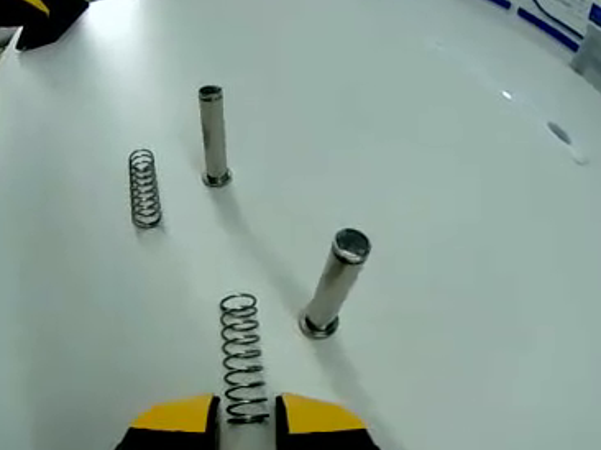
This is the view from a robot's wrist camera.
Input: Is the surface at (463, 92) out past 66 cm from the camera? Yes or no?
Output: no
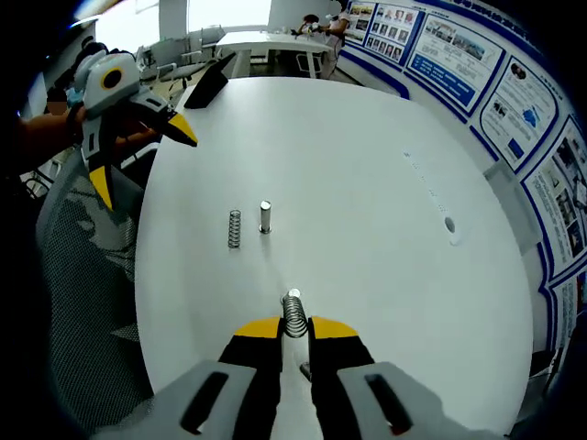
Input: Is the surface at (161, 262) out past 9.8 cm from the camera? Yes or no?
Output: yes
